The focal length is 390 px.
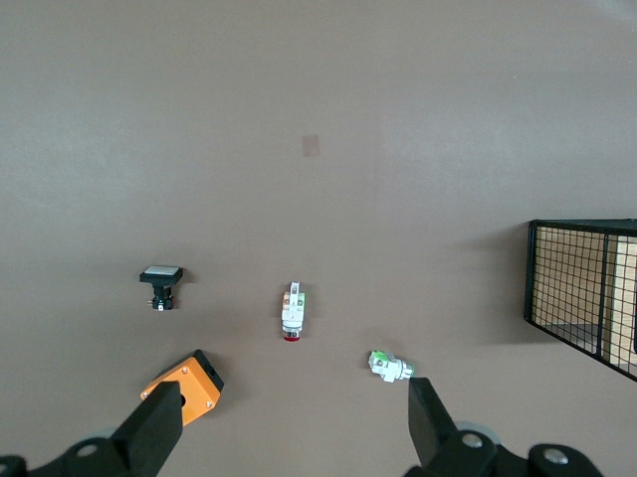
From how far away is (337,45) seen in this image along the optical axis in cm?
53.8

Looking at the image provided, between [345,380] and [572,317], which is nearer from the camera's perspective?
[572,317]

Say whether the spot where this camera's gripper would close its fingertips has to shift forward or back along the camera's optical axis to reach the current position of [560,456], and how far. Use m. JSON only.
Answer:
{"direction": "back", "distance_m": 0.070}

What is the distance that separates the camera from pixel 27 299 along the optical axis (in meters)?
0.565

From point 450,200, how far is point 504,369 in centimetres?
28.1

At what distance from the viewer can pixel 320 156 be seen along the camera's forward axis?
555 mm

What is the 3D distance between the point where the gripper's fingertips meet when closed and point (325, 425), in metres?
0.493

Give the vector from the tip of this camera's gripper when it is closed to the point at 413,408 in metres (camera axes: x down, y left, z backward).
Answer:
(-0.001, -0.044, 0.022)

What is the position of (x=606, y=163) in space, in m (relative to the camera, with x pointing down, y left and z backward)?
(-0.119, -0.425, -0.570)

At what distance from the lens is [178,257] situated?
1.857 ft

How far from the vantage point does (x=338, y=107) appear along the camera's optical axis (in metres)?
0.548

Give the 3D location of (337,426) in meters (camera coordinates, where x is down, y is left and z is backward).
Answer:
(0.289, -0.026, -0.603)

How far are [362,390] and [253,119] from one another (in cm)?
43.8

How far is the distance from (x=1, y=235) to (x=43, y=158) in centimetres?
12.8

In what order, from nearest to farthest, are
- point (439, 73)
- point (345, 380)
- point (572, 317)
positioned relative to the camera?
point (572, 317)
point (439, 73)
point (345, 380)

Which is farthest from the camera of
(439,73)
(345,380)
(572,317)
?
(345,380)

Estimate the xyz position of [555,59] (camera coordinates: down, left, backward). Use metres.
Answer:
(-0.265, -0.337, -0.550)

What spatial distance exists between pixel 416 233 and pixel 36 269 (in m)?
0.562

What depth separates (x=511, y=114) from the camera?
1.828ft

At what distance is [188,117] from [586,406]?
0.759 meters

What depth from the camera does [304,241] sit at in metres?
0.569

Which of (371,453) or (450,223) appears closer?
(450,223)

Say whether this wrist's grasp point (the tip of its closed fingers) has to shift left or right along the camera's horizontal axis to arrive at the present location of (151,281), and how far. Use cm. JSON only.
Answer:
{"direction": "left", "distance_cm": 22.7}

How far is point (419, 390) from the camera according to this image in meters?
0.137

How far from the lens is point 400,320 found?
587mm

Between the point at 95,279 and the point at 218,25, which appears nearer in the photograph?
the point at 218,25

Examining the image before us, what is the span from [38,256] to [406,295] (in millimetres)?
546
